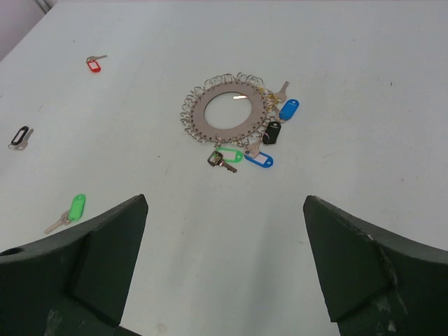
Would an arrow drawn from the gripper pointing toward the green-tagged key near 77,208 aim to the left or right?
left
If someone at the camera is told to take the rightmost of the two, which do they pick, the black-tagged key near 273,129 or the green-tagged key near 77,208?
the black-tagged key
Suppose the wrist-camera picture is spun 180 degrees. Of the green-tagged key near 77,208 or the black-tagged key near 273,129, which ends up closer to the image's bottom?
the black-tagged key
